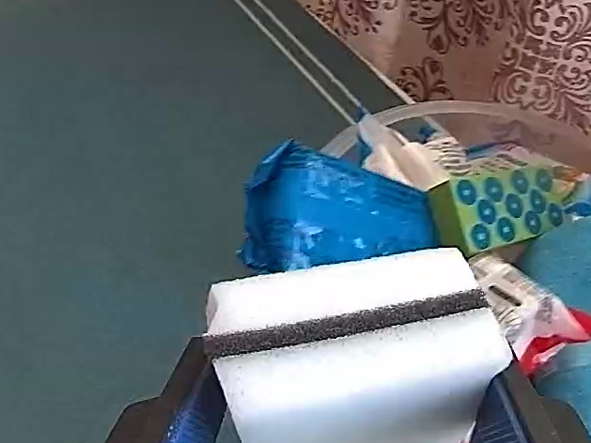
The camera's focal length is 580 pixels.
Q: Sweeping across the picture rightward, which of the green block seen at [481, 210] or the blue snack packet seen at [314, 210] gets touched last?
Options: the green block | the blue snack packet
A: the green block
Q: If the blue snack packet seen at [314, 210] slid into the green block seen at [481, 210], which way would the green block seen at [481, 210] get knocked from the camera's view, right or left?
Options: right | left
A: right
